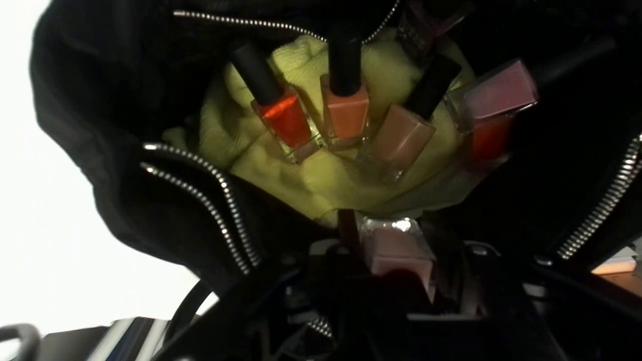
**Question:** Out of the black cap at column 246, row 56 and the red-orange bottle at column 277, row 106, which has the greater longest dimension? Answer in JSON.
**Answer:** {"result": "red-orange bottle"}

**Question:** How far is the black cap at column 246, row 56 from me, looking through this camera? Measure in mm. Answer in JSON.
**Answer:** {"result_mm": 191}

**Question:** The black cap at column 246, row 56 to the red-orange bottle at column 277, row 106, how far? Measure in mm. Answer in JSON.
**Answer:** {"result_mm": 31}

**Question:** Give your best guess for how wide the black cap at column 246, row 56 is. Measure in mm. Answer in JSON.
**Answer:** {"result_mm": 16}

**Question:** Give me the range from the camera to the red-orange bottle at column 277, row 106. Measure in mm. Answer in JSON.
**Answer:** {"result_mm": 208}

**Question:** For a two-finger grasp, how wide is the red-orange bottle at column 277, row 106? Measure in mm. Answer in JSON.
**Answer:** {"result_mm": 26}

